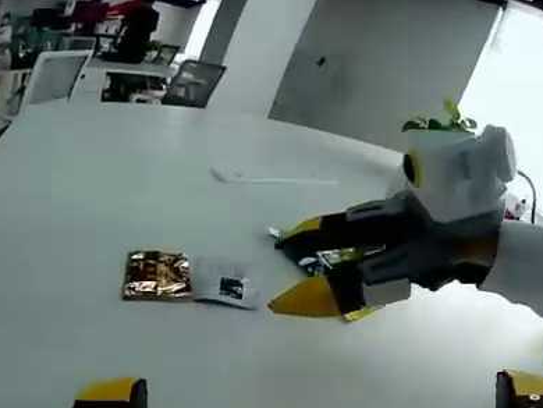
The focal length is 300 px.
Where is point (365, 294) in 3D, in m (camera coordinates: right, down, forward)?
(0.056, 0.055, 0.165)

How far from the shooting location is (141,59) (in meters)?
2.750

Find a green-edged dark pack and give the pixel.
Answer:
[354, 315]

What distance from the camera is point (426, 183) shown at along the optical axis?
0.561 ft

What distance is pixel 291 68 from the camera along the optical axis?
12.173ft

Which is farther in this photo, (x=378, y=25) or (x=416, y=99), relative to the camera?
(x=378, y=25)

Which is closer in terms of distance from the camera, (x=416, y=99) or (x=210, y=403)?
(x=210, y=403)

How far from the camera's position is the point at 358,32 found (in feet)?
9.601

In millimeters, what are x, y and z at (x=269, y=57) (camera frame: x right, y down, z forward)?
(-77, -1502, 2756)

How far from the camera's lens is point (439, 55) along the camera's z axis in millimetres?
2241

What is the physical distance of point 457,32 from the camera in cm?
206.7

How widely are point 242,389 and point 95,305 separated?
0.452 feet

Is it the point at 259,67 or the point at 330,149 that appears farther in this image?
the point at 259,67

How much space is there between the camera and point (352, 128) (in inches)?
119.37

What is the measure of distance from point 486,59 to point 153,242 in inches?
116.81

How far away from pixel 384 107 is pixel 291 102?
4.493ft

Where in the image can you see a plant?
(443, 124)

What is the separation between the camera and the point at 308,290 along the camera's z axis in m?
0.186

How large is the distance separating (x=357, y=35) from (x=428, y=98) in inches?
48.81
